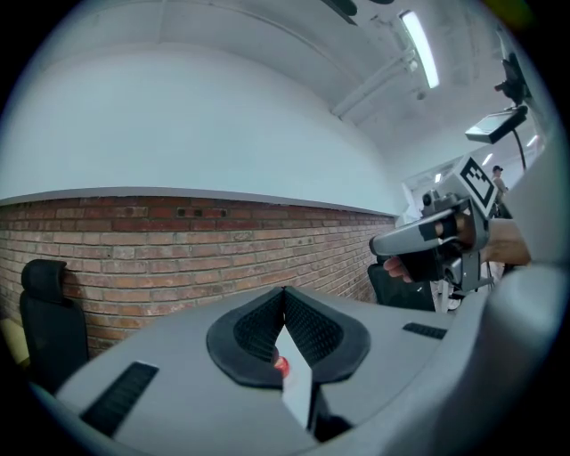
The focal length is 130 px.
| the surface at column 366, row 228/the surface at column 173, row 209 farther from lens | surface at column 366, row 228 |
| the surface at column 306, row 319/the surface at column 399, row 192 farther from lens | surface at column 399, row 192 |
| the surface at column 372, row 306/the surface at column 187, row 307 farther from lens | surface at column 187, row 307 |
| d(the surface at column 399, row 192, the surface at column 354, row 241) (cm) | 243 |
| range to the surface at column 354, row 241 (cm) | 123 |
